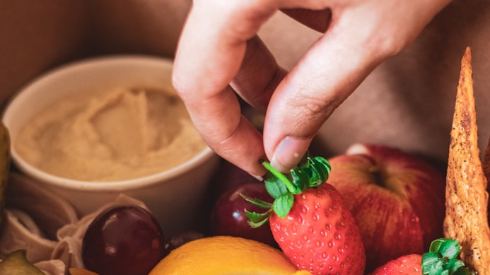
What distance is the cracker at (474, 215) from the camera at? Use cm. Return JSON. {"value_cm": 32.8}
Depth estimate for the strawberry held by hand at (313, 225), please. Use cm. Return JSON. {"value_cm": 32.9}
